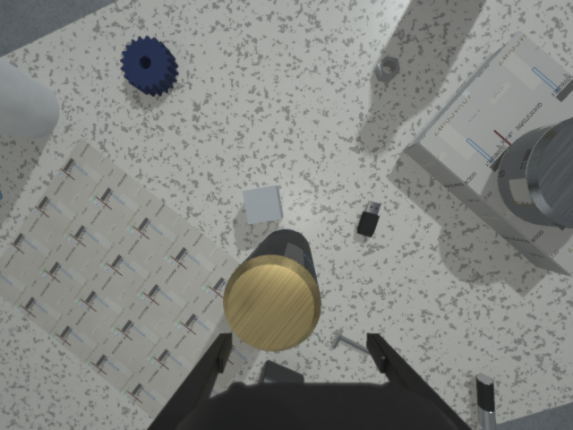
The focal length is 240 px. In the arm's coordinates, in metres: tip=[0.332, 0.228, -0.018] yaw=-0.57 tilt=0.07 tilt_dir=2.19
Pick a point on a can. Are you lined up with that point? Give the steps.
Can: at (274, 294)
Going straight down, the gripper lands at: (299, 322)
Error right in the picture ≈ -0.013 m
Error up in the picture ≈ 0.015 m
Picture right, in the arm's axes = (cos(yaw), sin(yaw)) = (cos(-0.57), sin(-0.57)) = (0.842, -0.540)
Picture up, in the arm's axes = (-sin(yaw), cos(yaw)) = (0.540, 0.842)
Move = error right × picture right + error up × picture up = -0.013 × (0.842, -0.540) + 0.015 × (0.540, 0.842) = (-0.003, 0.020) m
New position = tip + move = (0.332, 0.228) + (-0.003, 0.020) = (0.329, 0.248) m
Distance to move = √((-0.003)² + 0.020²) = 0.02022 m
Lined up (within 0.02 m)? 0.02022 ≥ 0.02, so no
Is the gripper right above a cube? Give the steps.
Cube: at (262, 204)
Going straight down, the gripper lands at: (299, 322)
Error right in the picture ≈ -0.035 m
Error up in the picture ≈ 0.060 m
Picture right, in the arm's axes = (cos(yaw), sin(yaw)) = (cos(-0.57), sin(-0.57)) = (0.842, -0.540)
Picture up, in the arm's axes = (-sin(yaw), cos(yaw)) = (0.540, 0.842)
Move = error right × picture right + error up × picture up = -0.035 × (0.842, -0.540) + 0.060 × (0.540, 0.842) = (0.003, 0.069) m
New position = tip + move = (0.332, 0.228) + (0.003, 0.069) = (0.335, 0.297) m
Distance to move = √(0.003² + 0.069²) = 0.069 m
Lined up (within 0.02 m)? 0.069 ≥ 0.02, so no
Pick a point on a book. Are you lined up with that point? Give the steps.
Book: at (487, 133)
Going straight down, the gripper lands at: (299, 322)
Error right in the picture ≈ 0.165 m
Error up in the picture ≈ 0.122 m
Picture right, in the arm's axes = (cos(yaw), sin(yaw)) = (cos(-0.57), sin(-0.57)) = (0.842, -0.540)
Picture up, in the arm's axes = (-sin(yaw), cos(yaw)) = (0.540, 0.842)
Move = error right × picture right + error up × picture up = 0.165 × (0.842, -0.540) + 0.122 × (0.540, 0.842) = (0.205, 0.014) m
New position = tip + move = (0.332, 0.228) + (0.205, 0.014) = (0.537, 0.242) m
Distance to move = √(0.205² + 0.014²) = 0.205 m
Lined up (within 0.02 m)? 0.205 ≥ 0.02, so no
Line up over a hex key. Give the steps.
Hex key: at (348, 341)
Going straight down, the gripper lands at: (299, 322)
Error right in the picture ≈ 0.053 m
Error up in the picture ≈ -0.086 m
Picture right, in the arm's axes = (cos(yaw), sin(yaw)) = (cos(-0.57), sin(-0.57)) = (0.842, -0.540)
Picture up, in the arm's axes = (-sin(yaw), cos(yaw)) = (0.540, 0.842)
Move = error right × picture right + error up × picture up = 0.053 × (0.842, -0.540) + (-0.086) × (0.540, 0.842) = (-0.002, -0.101) m
New position = tip + move = (0.332, 0.228) + (-0.002, -0.101) = (0.330, 0.127) m
Distance to move = √((-0.002)² + (-0.101)²) = 0.101 m
Lined up before the move (within 0.02 m)? 0.101 ≥ 0.02, so no
